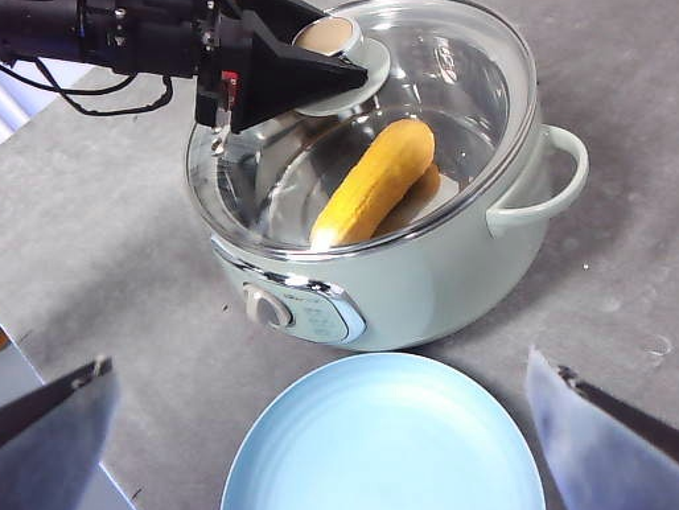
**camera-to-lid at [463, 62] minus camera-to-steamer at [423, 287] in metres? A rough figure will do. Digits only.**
0.07

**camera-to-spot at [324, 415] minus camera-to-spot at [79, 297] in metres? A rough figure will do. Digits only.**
-0.15

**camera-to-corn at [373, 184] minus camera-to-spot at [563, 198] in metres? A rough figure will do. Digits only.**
0.10

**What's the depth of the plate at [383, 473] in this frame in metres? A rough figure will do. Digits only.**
0.38

